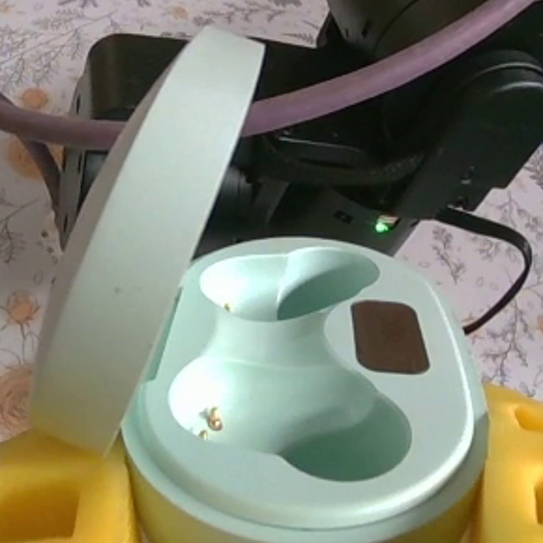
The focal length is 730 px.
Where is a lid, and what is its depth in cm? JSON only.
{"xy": [143, 216], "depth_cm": 6.0}
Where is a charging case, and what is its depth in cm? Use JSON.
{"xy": [285, 381], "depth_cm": 8.2}
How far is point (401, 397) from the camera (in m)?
0.08
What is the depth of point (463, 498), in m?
0.07
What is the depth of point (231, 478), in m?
0.07
